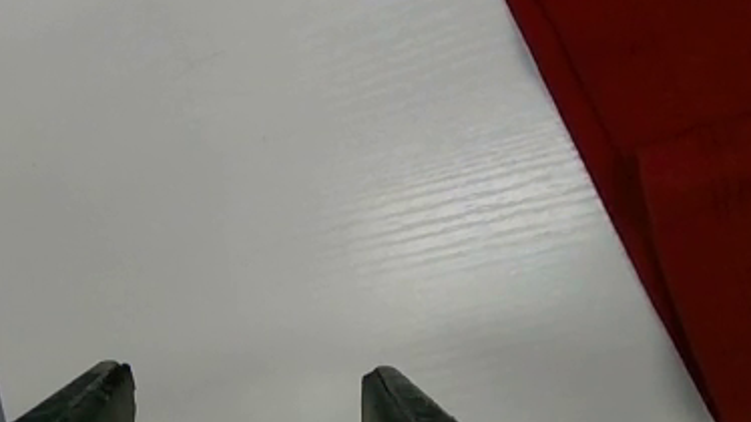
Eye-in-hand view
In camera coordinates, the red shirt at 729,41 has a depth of 23.1 cm.
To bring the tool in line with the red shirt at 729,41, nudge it right.
